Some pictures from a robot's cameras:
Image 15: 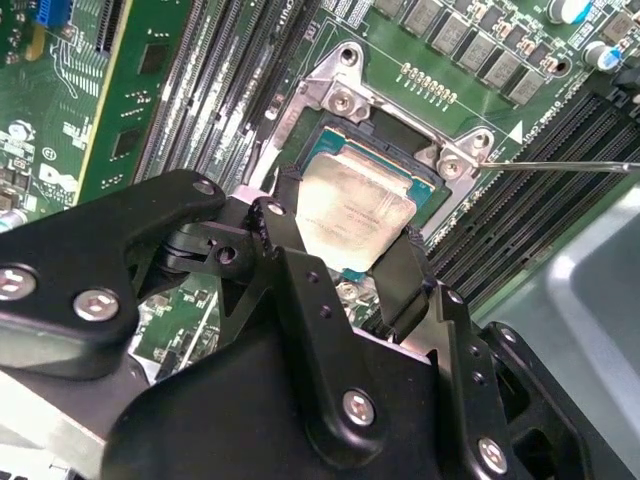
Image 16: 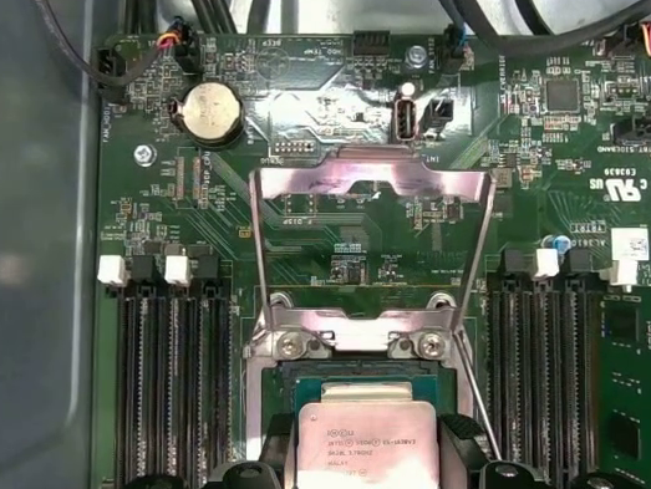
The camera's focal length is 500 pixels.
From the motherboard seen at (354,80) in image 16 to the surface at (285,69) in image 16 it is 2.4 centimeters.
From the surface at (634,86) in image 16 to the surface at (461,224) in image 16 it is 8.0 centimeters.
